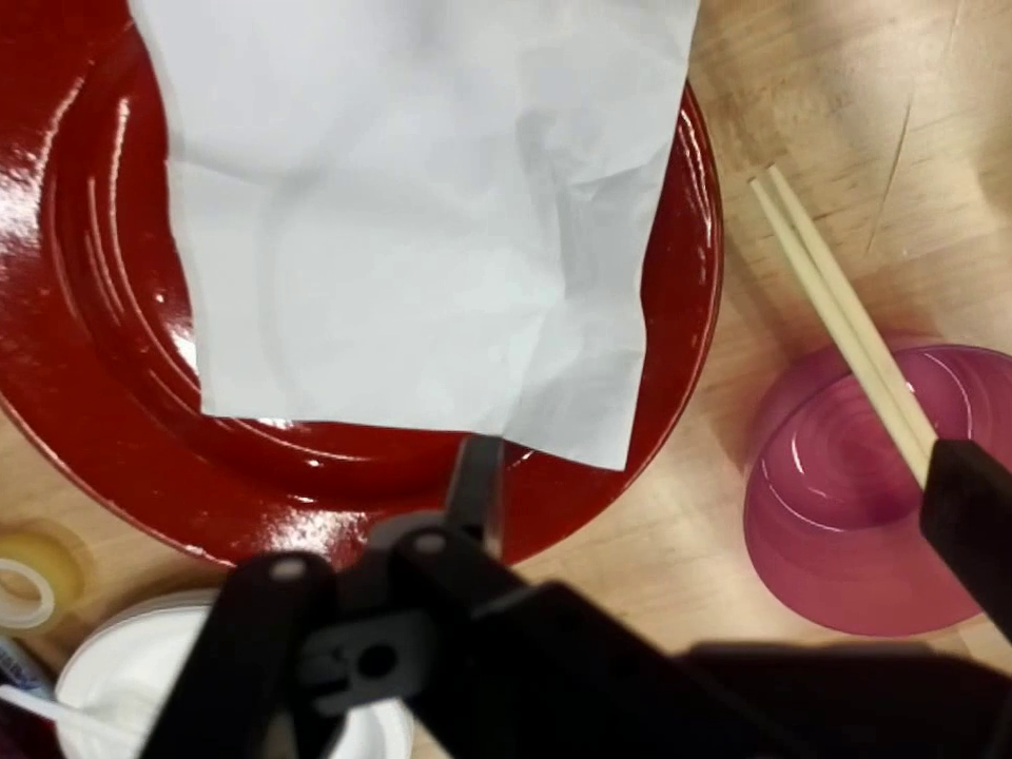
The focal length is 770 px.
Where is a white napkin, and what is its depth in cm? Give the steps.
Position in the image: (420, 140)
Endpoints: (174, 234), (648, 234)
Span in the image = 648 - 174 = 474 px
True span ≈ 16.2 cm
Distance = focal length · true span / span in the image = 770 · 16.2 / 474 = 26.3 cm
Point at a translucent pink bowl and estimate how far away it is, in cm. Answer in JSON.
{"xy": [847, 562], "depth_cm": 31.3}
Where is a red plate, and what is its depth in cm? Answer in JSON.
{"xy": [40, 122], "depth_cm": 24.2}
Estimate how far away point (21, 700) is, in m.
0.319
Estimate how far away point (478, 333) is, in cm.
28.1
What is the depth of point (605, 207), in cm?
24.7
